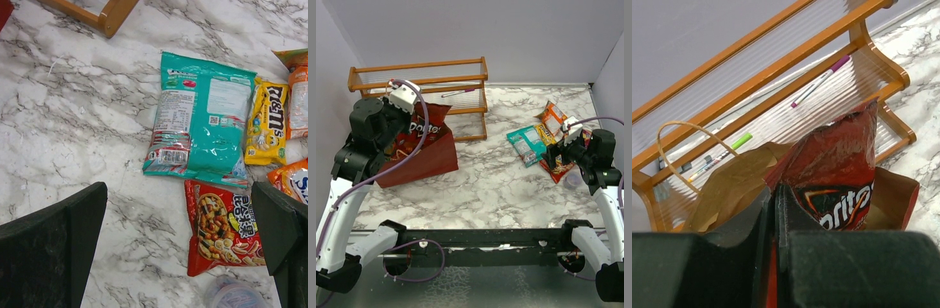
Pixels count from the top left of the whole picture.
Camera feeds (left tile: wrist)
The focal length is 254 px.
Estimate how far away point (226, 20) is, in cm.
40.4
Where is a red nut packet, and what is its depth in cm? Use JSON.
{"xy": [221, 224], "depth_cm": 27.8}
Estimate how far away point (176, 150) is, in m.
0.310
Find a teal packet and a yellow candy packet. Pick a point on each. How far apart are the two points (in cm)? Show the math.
Teal packet: at (199, 122), depth ~ 31.9 cm
Yellow candy packet: at (267, 122), depth ~ 33.9 cm
Gap in the image plane ~ 9.3 cm
Depth gap = 33.9 - 31.9 = 2.0 cm
Total distance = sqrt(gap in the image plane**2 + depth gap**2) = sqrt(9.3**2 + 2.0**2) = 9.5 cm
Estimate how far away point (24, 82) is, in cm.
34.9
